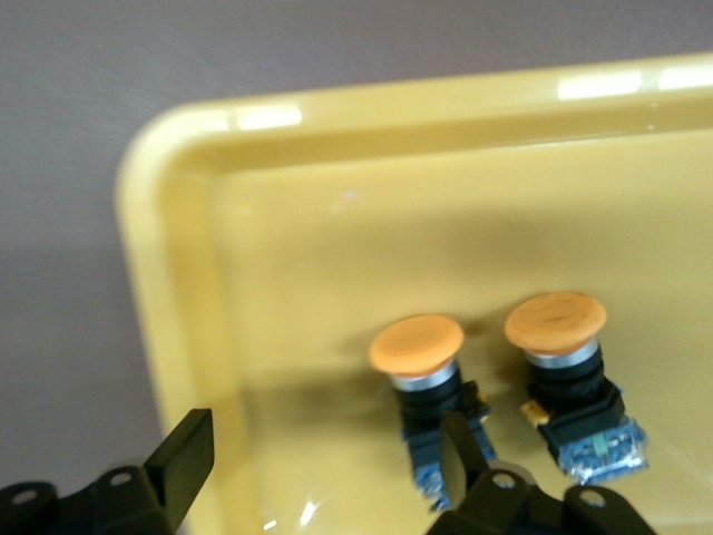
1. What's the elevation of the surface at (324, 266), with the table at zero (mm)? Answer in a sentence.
It's 0 mm up.
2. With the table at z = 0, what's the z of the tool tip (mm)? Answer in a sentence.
The drop is 41 mm.
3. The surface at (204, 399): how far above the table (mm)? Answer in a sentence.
Its height is 21 mm.
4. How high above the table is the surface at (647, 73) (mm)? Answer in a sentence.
It's 28 mm up.
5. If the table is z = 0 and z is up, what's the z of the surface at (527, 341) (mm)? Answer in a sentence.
Its height is 23 mm.
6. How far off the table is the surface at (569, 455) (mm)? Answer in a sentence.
Its height is 30 mm.
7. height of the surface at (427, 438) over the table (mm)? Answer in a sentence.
Its height is 29 mm.
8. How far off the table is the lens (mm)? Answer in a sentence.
The camera is at 188 mm.
